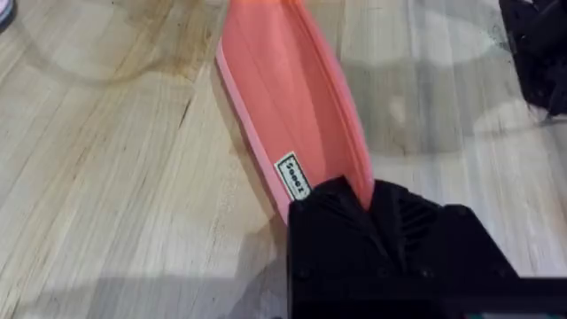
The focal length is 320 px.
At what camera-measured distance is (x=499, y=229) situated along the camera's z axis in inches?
12.18

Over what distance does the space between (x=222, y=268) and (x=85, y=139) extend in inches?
5.70

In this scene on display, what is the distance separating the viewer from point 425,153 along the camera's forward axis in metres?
0.327

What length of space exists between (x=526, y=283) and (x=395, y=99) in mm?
269

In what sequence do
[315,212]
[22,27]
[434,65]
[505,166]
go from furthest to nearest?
1. [434,65]
2. [505,166]
3. [22,27]
4. [315,212]

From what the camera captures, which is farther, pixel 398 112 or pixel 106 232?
pixel 398 112

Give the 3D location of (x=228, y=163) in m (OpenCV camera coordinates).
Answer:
(-0.044, 0.001, 0.269)

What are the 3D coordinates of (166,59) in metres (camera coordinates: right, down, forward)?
(-0.106, -0.095, 0.298)

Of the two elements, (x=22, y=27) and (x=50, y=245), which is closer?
(x=50, y=245)

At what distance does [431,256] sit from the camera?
13.4cm

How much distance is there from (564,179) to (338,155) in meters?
0.329

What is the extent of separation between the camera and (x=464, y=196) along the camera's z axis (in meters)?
0.316

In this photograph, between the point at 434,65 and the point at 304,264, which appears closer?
the point at 304,264

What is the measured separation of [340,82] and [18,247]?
0.231m

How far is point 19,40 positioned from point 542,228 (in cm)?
51.3

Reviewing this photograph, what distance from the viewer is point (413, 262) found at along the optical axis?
132mm

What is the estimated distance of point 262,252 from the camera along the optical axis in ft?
0.805

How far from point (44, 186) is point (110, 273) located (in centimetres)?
7.9

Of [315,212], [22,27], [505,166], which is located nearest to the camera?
[315,212]

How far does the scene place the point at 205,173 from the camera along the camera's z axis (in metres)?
0.261

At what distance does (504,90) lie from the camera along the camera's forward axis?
0.402 metres

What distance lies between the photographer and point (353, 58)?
0.360m

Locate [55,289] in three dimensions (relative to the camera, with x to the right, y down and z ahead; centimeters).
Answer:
(-14.3, 8.0, 20.4)
